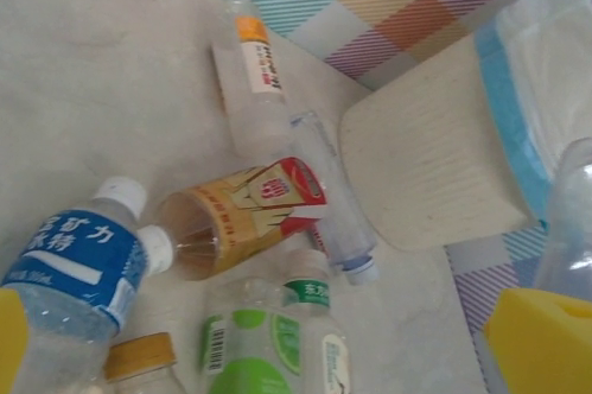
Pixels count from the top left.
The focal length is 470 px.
Switching this landscape shot to portrait by rotating it 90 degrees to the left, is the blue-labelled bottle near (77, 261) below or above the brown-and-red labelled bottle near (239, 214)? below
If your gaze crosses the photo side to side and lands on the brown-and-red labelled bottle near (239, 214) earlier than the blue-labelled bottle near (77, 261), which edge is it heading toward, left or right? left
Sliding a ruler held flat across the picture from its top edge downward, which of the green bottle near (261, 363) or the blue-labelled bottle near (77, 261) does the ruler reach first? the blue-labelled bottle
